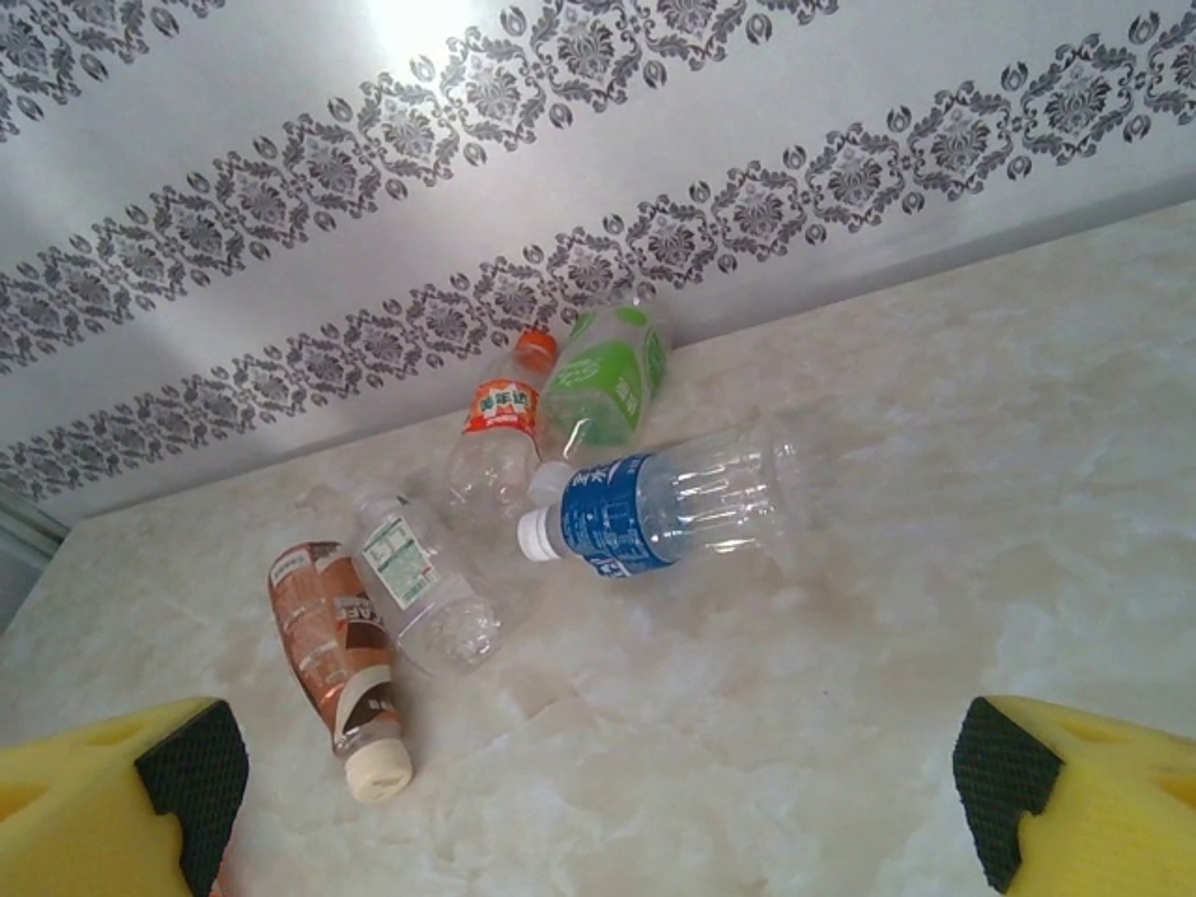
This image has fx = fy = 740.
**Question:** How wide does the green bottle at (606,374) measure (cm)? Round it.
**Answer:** Roughly 6 cm.

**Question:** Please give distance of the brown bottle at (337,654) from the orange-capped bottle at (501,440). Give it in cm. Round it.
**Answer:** Roughly 16 cm.

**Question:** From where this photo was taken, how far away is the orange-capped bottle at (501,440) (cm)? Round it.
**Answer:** Roughly 46 cm.

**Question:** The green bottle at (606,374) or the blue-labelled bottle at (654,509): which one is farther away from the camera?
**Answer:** The green bottle.

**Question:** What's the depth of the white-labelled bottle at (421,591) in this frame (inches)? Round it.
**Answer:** Roughly 15 in.

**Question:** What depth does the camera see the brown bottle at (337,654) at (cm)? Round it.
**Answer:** Roughly 41 cm.

